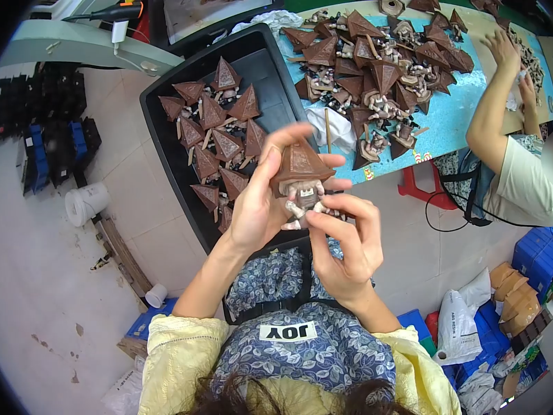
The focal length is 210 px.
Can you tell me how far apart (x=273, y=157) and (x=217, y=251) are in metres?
0.12

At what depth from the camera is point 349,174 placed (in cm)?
46.7

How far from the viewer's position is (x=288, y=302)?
14.50 inches

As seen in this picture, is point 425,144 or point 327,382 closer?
point 327,382

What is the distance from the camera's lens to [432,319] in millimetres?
1286

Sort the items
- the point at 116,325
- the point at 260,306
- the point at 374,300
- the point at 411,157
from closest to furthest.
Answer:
the point at 374,300, the point at 260,306, the point at 411,157, the point at 116,325

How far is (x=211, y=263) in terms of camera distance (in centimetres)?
23.9

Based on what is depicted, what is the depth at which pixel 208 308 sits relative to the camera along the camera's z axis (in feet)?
0.92

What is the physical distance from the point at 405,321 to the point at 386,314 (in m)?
1.50

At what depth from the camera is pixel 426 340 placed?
103.3 cm

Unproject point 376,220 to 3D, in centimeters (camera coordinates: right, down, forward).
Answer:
(8.9, 1.1, 17.6)

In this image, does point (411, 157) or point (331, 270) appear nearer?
point (331, 270)

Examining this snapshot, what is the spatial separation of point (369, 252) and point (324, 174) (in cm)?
8.5

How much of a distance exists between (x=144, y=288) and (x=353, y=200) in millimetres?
1895

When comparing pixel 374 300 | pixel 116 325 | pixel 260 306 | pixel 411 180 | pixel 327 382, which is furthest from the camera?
pixel 116 325

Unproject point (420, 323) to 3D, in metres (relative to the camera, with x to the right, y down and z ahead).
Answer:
(1.147, 0.930, 1.229)

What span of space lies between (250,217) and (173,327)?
20.7 centimetres

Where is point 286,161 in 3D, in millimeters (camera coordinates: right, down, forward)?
(9, -44, 203)

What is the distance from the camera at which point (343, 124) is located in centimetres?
37.3

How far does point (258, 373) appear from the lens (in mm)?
144

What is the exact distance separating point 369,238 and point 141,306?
2.04 metres

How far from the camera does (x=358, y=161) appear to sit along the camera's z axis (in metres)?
0.43
